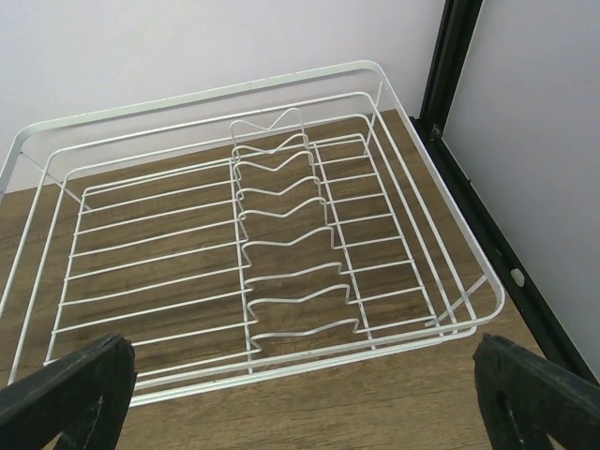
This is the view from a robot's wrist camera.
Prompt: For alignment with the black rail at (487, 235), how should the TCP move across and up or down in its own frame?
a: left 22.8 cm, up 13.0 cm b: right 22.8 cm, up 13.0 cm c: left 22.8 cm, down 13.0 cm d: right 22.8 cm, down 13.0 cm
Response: d

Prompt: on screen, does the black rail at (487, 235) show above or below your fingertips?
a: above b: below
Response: a

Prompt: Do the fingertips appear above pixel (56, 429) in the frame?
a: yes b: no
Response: a

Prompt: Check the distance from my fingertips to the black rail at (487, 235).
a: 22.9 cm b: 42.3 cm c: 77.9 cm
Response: b

